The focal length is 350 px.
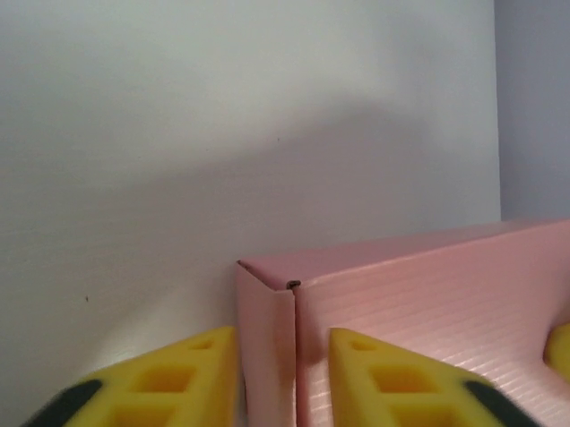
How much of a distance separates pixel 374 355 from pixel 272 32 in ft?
0.442

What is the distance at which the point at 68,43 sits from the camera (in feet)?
0.289

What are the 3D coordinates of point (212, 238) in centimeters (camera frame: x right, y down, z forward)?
(-2.6, 0.9, 12.4)

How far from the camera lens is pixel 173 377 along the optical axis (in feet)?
0.235

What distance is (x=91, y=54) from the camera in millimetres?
93

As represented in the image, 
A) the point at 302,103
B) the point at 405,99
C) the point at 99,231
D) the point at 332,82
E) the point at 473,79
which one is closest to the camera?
the point at 99,231

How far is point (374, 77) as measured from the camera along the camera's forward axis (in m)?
0.232

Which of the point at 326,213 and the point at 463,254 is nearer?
the point at 463,254

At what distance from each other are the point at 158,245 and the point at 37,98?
0.049 m

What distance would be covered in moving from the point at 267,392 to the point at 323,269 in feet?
0.131

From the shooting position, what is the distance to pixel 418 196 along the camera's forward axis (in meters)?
0.299

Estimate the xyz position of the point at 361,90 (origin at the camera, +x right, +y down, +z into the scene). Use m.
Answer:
(0.047, -0.076, 0.217)

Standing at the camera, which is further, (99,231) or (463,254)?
(463,254)

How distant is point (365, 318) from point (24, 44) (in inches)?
4.41

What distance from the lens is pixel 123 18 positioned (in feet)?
0.326

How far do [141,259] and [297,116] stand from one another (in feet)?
0.323

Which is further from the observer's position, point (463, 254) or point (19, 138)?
point (463, 254)

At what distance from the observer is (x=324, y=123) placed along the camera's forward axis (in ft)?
0.603

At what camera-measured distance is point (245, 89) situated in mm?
138

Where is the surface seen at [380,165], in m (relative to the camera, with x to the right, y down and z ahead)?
(0.065, -0.033, 0.238)

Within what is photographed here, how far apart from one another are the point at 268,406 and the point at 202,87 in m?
0.106

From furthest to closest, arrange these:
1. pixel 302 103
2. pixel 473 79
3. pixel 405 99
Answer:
pixel 473 79, pixel 405 99, pixel 302 103

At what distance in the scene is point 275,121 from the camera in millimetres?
152
